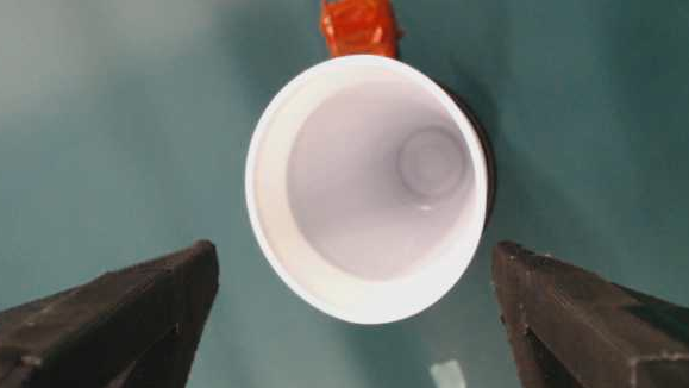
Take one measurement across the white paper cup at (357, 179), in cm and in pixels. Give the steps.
Real span: about 7.8 cm
Edge pixels: (275, 97), (458, 280)
Span in the image = sqrt((458 - 275)^2 + (280 - 97)^2) = 259 px
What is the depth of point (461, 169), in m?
0.308
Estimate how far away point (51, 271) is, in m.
0.340
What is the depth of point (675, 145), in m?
0.303
